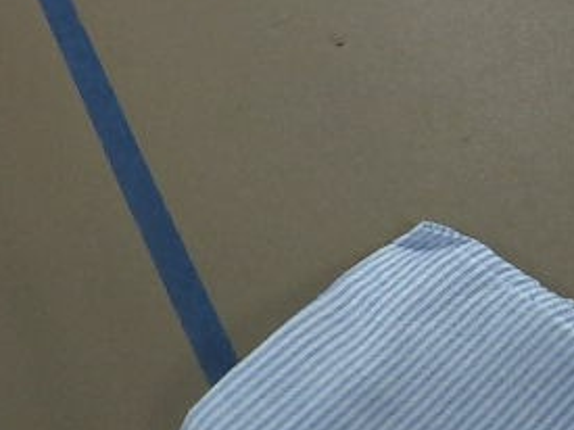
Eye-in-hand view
Question: Give an estimate of the distance between the spot at <90, 136> and the spot at <314, 205>.
(A) 15.6 centimeters (B) 7.5 centimeters
Answer: (B) 7.5 centimeters

Question: depth from camera for the spot at <403, 349>
(A) 24.8 centimeters (B) 44.3 centimeters
Answer: (A) 24.8 centimeters

Question: What's the depth of the spot at <383, 74> in this frame?
(A) 58.4 centimeters (B) 119.4 centimeters (C) 28.6 centimeters (D) 14.0 centimeters
Answer: (C) 28.6 centimeters

Question: How far does the camera sit from the spot at <487, 165>?
(A) 26.8 centimeters (B) 66.2 centimeters (C) 42.1 centimeters
Answer: (A) 26.8 centimeters

Question: How far away from the viewer does the spot at <314, 205> sit?
(A) 15.3 centimeters (B) 8.5 centimeters (C) 27.6 centimeters (D) 49.8 centimeters
Answer: (C) 27.6 centimeters

